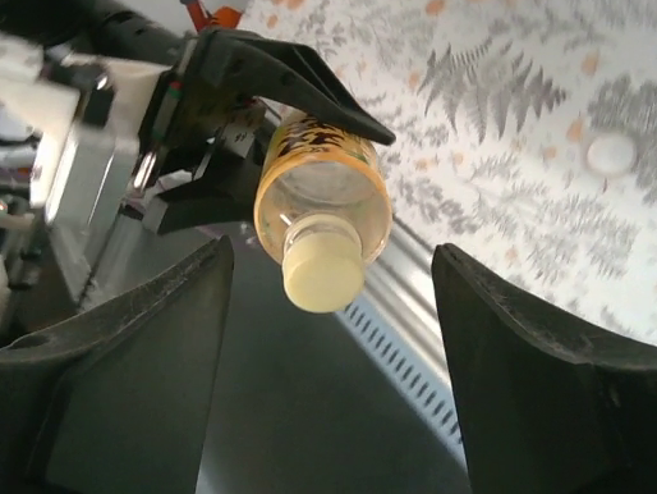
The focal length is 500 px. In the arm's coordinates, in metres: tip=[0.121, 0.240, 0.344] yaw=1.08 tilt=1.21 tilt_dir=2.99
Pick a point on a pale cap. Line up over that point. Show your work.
Pale cap: at (324, 269)
Spot straight below the gripper: (614, 277)
Error right in the image: about -0.024 m
Error up in the image: about -0.004 m
Image right, in the arm's axes = (cos(yaw), sin(yaw)) = (cos(1.08), sin(1.08)) = (0.471, 0.882)
Image up, in the arm's axes = (-sin(yaw), cos(yaw)) = (-0.882, 0.471)
Move = error right * image right + error up * image up = -0.024 * (0.471, 0.882) + (-0.004) * (-0.882, 0.471) = (-0.008, -0.023) m
Goal = tip + move = (0.121, 0.240) + (-0.008, -0.023) = (0.113, 0.217) m
Distance to move = sqrt((-0.008)^2 + (-0.023)^2) = 0.024 m
Lined up already (within 0.02 m)? 0.024 >= 0.02, so no
